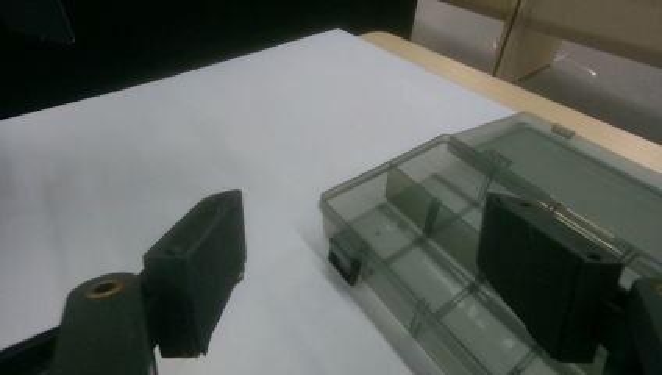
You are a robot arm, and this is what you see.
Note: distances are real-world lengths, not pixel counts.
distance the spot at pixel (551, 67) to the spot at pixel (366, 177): 2066 millimeters
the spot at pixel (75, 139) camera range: 352 millimeters
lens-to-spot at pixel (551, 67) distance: 1824 millimeters
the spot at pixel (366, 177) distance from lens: 248 millimeters
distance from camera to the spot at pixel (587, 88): 1661 millimeters
